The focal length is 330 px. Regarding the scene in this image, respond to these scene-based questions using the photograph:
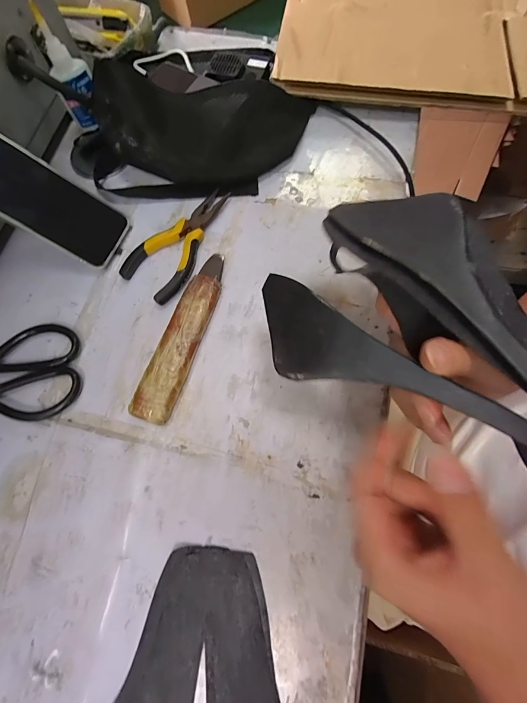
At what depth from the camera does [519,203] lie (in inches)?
38.46

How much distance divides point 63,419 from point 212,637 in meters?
0.236

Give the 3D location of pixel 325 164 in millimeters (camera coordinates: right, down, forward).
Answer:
(79, -239, 415)

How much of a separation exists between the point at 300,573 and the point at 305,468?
84 millimetres

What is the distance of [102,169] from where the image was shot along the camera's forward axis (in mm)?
419

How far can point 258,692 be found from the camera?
0.274 m

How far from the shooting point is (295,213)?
0.394 metres

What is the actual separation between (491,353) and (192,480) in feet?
0.863

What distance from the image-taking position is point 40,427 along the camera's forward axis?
1.099ft

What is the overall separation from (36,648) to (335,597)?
25.4 centimetres

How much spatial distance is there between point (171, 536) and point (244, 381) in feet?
0.502

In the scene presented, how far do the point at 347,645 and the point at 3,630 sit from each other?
11.30 inches

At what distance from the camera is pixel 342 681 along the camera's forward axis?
0.279 metres

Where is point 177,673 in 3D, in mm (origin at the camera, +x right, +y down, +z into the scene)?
(-69, 253, 277)

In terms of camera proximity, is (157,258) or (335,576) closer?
(335,576)

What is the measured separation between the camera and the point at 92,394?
0.342m

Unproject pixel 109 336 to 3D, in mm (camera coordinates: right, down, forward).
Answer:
(-169, -17, 359)

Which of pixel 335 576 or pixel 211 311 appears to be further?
pixel 211 311

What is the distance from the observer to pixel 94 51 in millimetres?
422

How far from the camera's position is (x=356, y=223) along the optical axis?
263 millimetres
